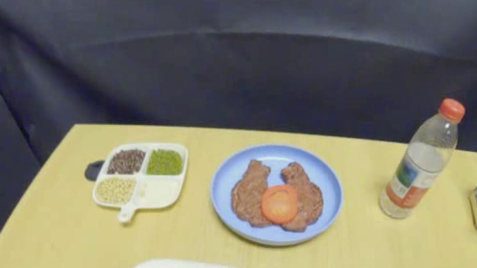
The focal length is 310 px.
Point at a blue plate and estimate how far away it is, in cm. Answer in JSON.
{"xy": [275, 156], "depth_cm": 54.3}
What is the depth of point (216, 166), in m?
0.553
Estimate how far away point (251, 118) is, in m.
0.730
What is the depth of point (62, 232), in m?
0.463
